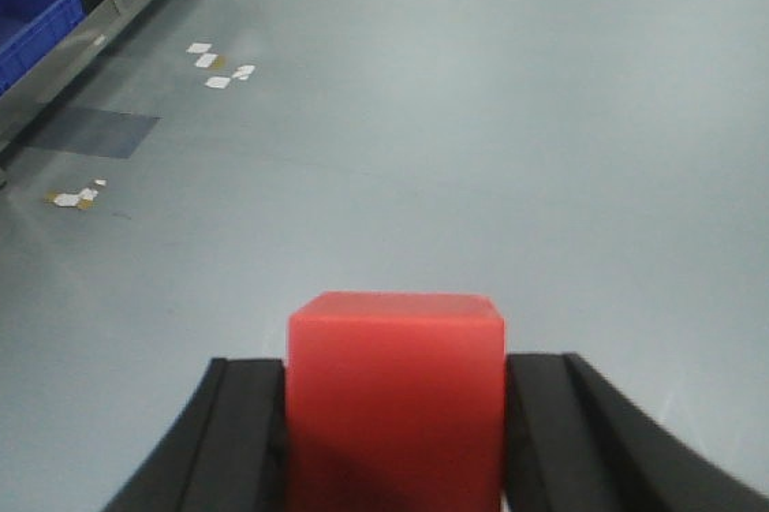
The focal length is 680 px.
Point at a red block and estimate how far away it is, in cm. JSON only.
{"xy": [398, 374], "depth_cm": 10.7}
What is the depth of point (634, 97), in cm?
164.2
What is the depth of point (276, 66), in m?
1.933
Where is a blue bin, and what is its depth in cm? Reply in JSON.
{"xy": [15, 12], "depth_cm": 211.2}
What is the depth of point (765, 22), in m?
1.829
